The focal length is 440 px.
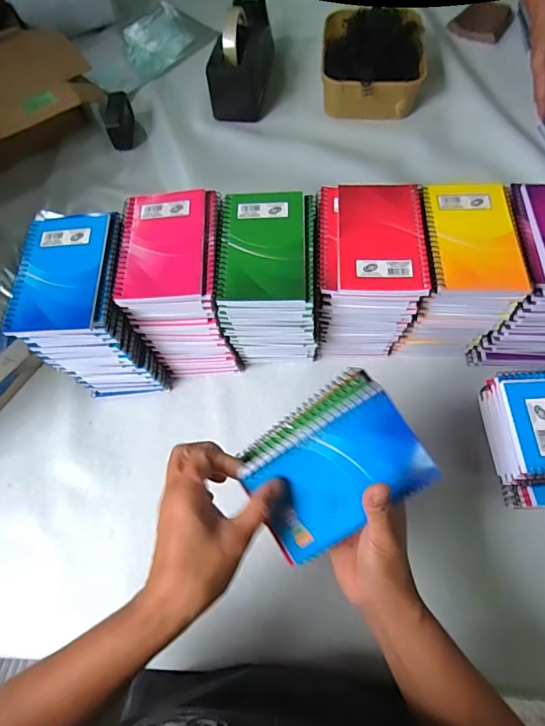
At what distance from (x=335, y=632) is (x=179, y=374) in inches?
12.68

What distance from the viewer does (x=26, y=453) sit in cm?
51.9

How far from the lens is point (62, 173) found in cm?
70.4

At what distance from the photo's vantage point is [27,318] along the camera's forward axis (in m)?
0.40

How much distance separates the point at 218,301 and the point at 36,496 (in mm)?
314

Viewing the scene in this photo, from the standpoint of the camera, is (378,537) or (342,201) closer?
(378,537)

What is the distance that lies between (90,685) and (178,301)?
291 mm

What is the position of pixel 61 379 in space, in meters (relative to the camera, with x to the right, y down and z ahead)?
(-0.270, 0.020, 0.559)

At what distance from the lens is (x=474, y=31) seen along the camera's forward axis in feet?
2.58

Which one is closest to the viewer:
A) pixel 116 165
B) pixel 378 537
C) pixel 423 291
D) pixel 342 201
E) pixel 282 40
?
pixel 378 537

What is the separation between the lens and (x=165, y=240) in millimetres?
432

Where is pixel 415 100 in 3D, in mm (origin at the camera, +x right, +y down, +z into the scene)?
(232, -427, 715)

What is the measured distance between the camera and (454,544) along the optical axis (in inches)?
18.46

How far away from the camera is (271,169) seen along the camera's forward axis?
682mm

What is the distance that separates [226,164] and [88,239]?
33.4cm

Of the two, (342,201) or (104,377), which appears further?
(104,377)

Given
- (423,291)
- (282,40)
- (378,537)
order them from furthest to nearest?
(282,40)
(423,291)
(378,537)

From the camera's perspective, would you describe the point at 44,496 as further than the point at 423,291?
Yes

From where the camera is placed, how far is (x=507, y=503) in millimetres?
468

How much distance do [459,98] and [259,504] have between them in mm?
749

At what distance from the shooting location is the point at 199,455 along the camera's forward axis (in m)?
0.34

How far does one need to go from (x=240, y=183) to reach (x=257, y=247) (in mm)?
298

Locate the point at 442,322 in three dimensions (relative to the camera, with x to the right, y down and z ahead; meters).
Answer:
(0.178, -0.043, 0.469)
